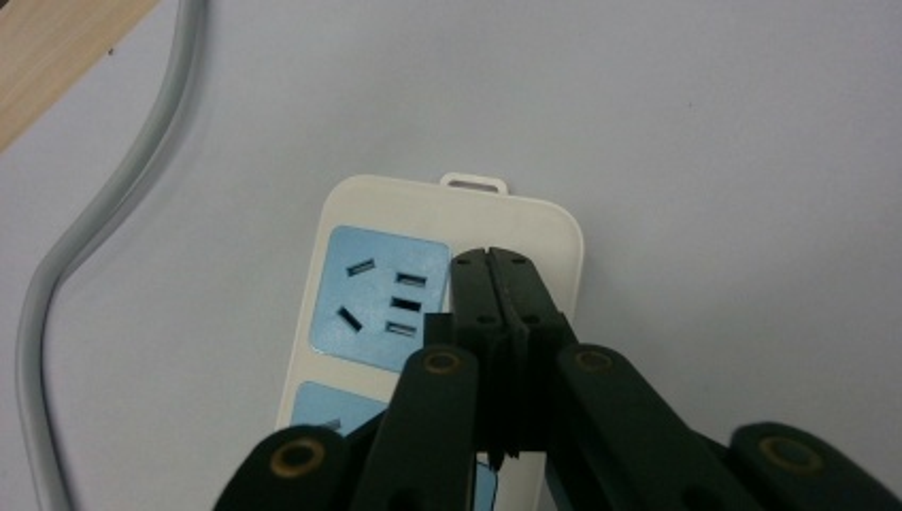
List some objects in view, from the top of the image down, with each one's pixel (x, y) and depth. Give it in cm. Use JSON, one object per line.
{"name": "white power strip", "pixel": [383, 248], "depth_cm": 12.2}
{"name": "gray cable", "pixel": [45, 458], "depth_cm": 17.4}

